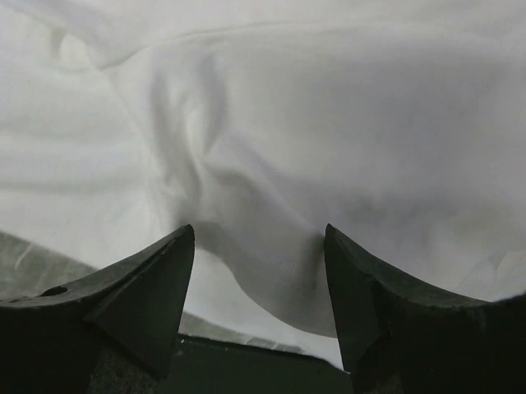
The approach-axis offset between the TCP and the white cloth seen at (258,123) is 1.3 in.
